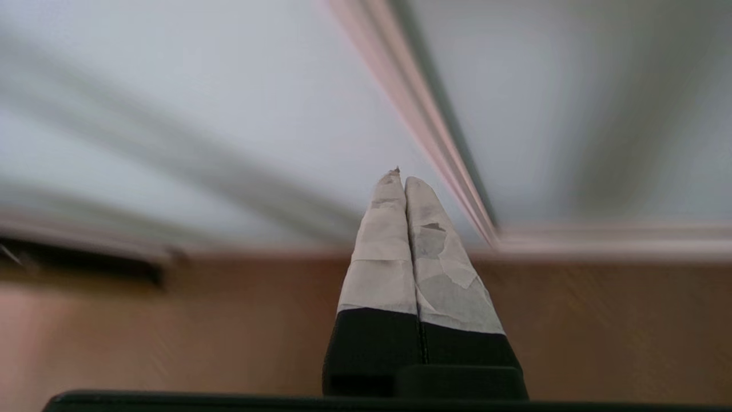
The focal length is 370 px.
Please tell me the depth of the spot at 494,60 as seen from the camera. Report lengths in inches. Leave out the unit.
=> 10
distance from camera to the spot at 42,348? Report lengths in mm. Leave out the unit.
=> 1309
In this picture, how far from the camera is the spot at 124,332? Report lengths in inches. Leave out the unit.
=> 46
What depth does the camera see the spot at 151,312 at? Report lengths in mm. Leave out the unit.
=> 1141
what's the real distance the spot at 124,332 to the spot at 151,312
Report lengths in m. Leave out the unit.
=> 0.12
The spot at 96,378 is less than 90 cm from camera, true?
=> no
